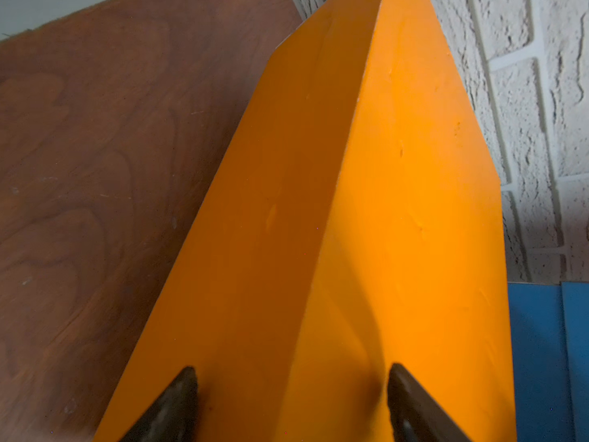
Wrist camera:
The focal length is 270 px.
**Question:** Is the surface at (117, 43) further away from the camera than the surface at (266, 258)?
**Answer:** yes

**Question:** Distance between the surface at (44, 100) and the surface at (117, 43) please
No need to be exact. Tell me briefly.
**Answer:** roughly 0.06 m

**Question:** What distance separates the surface at (118, 36) from the camera? No need to be exact. Answer in a sentence.
**Answer:** I'd say 0.19 m.

**Question:** Could you estimate how much farther the surface at (552, 434) is from the camera than the surface at (44, 100)? No need to be exact. Answer in a sentence.
**Answer:** That's about 0.10 m.

**Question:** When you look at this photo, can you tell me which of the two, the surface at (268, 426) or the surface at (48, 422), is positioned farther away from the camera that took it? Answer in a sentence.
**Answer:** The more distant is the surface at (48, 422).

**Question:** If you stretched a string from the surface at (118, 36) straight to the surface at (266, 258), how long would it be? No need to be exact. Tell me briefly.
**Answer:** ~0.19 m

**Question:** How far from the surface at (48, 422) is the surface at (552, 434)? No need to be exact. Answer in a sentence.
**Answer:** My estimate is 0.40 m.

